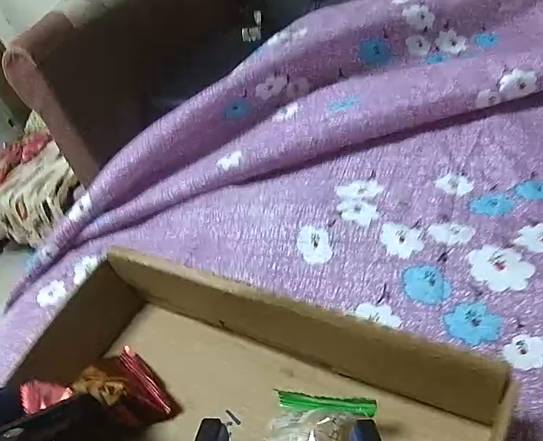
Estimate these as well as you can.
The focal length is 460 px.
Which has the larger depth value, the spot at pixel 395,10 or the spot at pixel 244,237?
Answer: the spot at pixel 395,10
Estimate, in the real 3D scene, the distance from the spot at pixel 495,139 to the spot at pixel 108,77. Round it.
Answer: 1.17 metres
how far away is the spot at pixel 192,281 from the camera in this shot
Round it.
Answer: 0.19 metres
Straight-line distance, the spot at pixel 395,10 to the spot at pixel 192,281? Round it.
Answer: 0.28 metres
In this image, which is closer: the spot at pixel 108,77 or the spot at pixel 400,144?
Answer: the spot at pixel 400,144
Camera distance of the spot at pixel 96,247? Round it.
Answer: 0.30 metres
